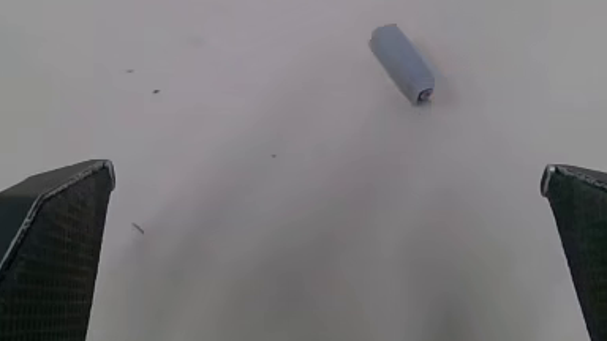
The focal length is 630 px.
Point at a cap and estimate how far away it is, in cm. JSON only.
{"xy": [402, 62], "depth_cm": 21.0}
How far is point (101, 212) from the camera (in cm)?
9.8
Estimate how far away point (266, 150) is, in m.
0.20
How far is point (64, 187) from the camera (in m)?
0.08
